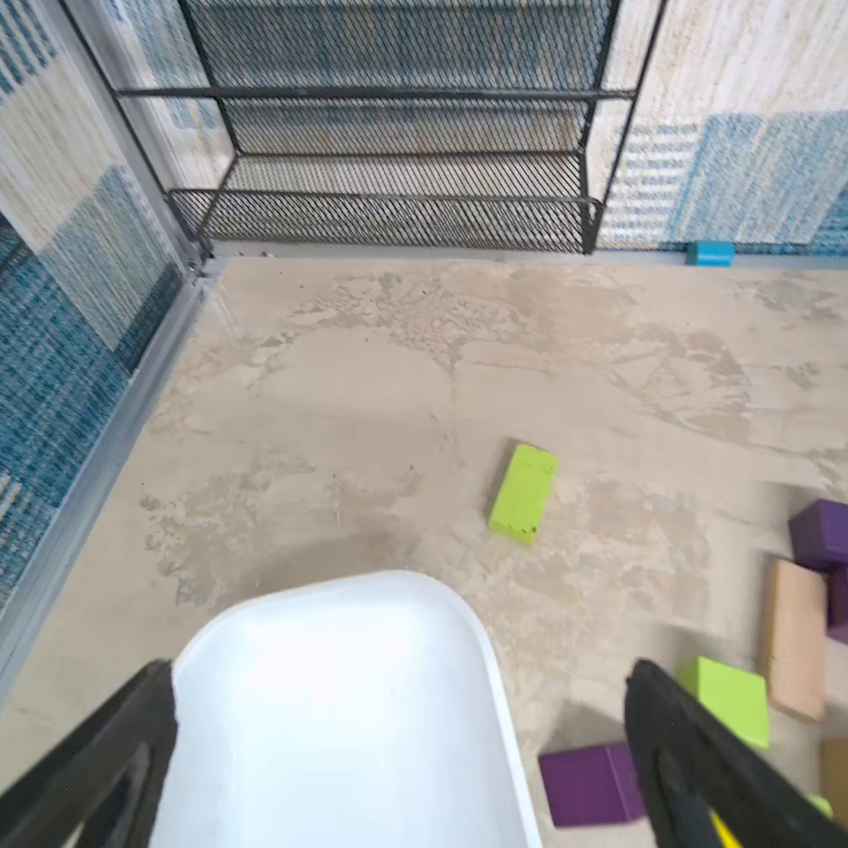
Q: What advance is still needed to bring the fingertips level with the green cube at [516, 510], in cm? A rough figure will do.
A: Something like 18 centimetres.
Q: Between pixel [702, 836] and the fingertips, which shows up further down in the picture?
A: Pixel [702, 836] is further down in the picture.
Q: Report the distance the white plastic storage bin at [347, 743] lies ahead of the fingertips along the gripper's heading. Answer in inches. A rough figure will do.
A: 3 inches forward.
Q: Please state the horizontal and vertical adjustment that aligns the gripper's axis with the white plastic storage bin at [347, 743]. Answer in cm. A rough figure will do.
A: It's 3 centimetres to the left and 17 centimetres down in the gripper's frame.
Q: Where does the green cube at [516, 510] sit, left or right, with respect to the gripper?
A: Looks like right.
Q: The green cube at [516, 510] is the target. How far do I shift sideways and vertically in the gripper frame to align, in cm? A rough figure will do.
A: The alignment correction needed for the green cube at [516, 510] in the gripper frame is 7 centimetres to the right and 10 centimetres down.
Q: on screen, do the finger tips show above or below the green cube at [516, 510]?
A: In the frame, the finger tips are below the green cube at [516, 510].
